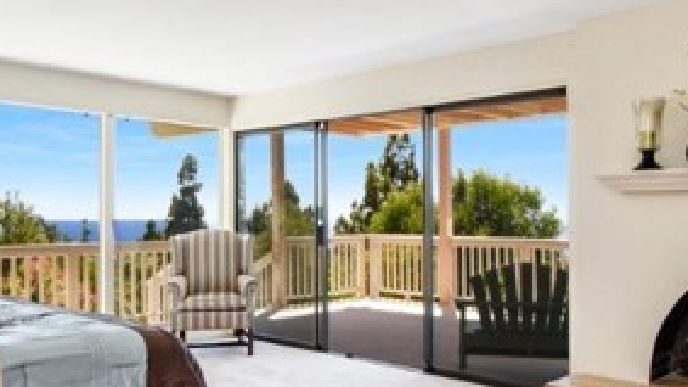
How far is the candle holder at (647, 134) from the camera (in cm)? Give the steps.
Opposite edges: (649, 98), (649, 170)
Real size ≈ 38.3 cm
Size in the image = 170 − 98 = 72 px
Focal length ≈ 690 px
Depth = focal length × real size ÷ size in the image = 690 × 38.3 ÷ 72 = 367.0 cm
